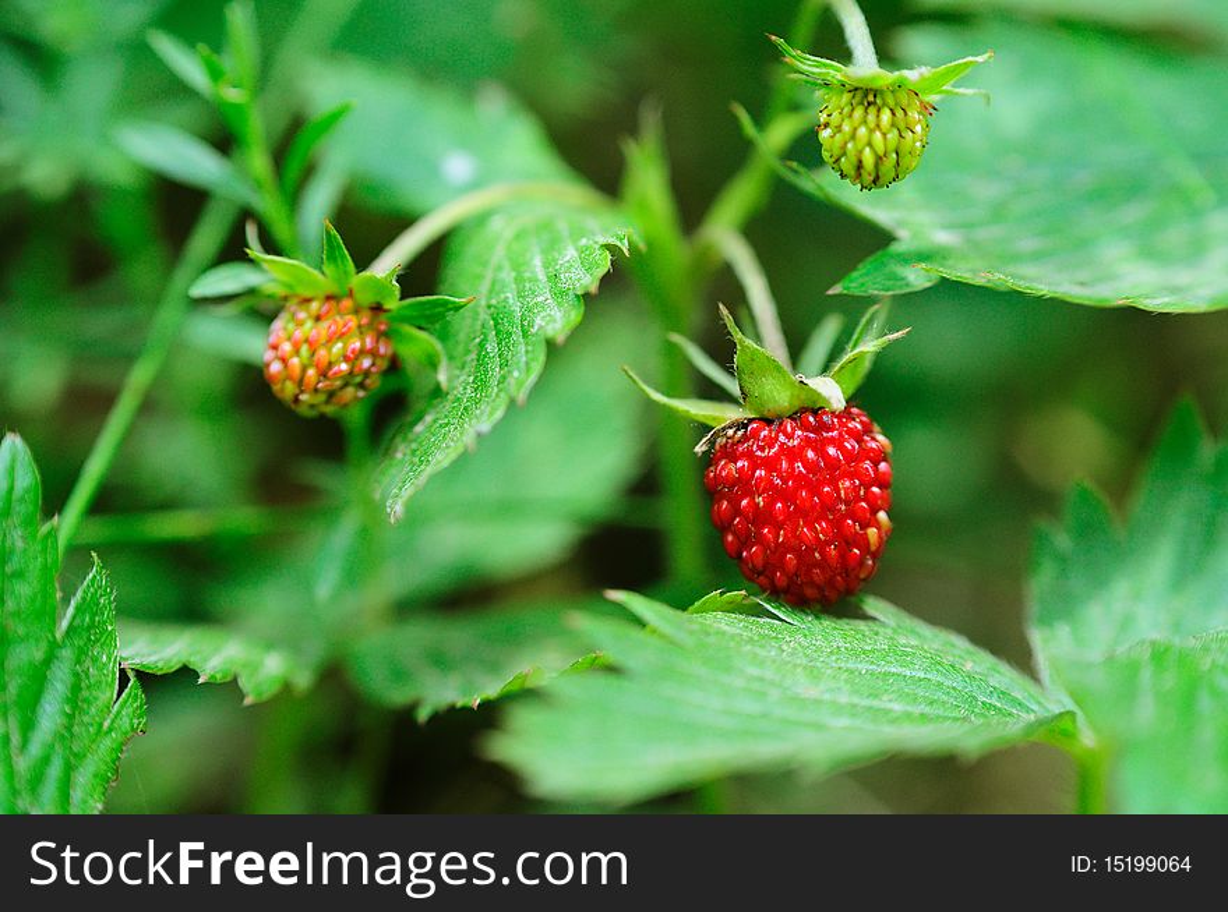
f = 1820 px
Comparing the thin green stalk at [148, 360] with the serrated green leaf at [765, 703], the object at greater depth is the thin green stalk.
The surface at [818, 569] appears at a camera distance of 11 cm.
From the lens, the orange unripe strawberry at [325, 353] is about 12 cm away.
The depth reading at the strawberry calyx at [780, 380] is 12 cm.
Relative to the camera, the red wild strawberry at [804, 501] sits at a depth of 11 cm.
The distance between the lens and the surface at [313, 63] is 17 cm.
